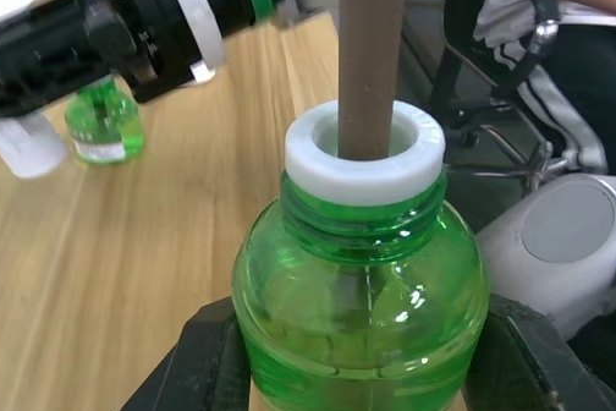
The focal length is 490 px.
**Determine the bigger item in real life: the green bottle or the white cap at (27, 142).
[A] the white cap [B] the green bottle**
B

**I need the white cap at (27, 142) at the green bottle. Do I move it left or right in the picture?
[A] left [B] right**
B

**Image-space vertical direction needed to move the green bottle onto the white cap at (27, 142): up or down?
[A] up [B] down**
A

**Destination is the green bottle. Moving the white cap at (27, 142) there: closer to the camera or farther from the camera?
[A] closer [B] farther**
A

